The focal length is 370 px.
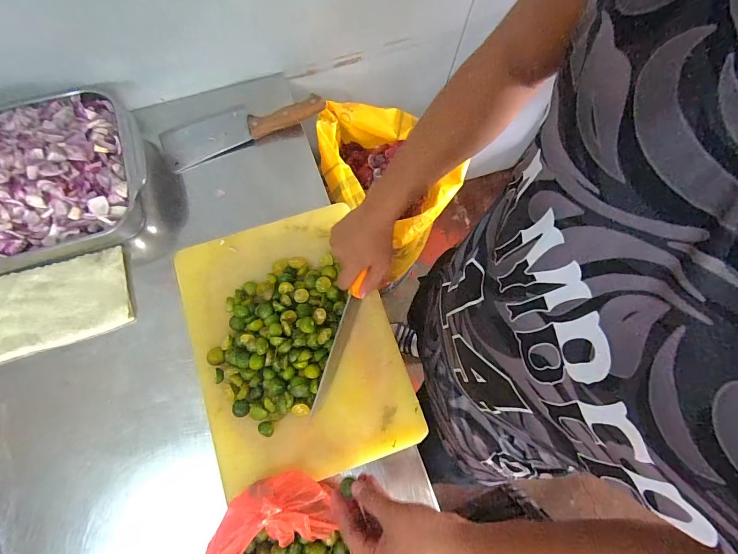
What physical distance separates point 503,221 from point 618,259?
100mm

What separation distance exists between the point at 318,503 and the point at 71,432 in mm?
391

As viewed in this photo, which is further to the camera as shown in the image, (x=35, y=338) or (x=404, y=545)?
(x=35, y=338)

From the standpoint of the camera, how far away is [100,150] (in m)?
0.56

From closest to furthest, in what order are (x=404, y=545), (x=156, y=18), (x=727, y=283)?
(x=727, y=283)
(x=404, y=545)
(x=156, y=18)

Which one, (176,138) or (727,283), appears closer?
(727,283)

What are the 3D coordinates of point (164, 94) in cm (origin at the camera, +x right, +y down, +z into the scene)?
(-38.3, -34.0, 68.3)

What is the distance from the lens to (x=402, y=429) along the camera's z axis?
0.54 m

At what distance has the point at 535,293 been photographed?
243mm

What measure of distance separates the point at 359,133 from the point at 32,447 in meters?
0.77

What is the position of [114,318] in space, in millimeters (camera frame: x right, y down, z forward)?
(-399, 66, 573)

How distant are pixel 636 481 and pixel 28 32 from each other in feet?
2.69

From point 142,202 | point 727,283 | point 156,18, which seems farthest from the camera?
point 142,202

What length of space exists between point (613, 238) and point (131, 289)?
2.160 ft

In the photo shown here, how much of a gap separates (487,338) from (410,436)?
11.86 inches

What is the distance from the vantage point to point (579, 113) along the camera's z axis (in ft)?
0.63

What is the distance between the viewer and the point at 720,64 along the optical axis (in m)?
0.14

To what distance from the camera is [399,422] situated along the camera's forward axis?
54.3 cm

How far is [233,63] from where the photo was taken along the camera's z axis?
2.180 ft

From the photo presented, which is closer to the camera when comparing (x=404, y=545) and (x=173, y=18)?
(x=404, y=545)

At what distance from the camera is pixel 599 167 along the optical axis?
18.2 cm

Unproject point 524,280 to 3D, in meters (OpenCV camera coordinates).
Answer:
(0.106, 0.002, 0.248)

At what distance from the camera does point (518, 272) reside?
0.826 ft
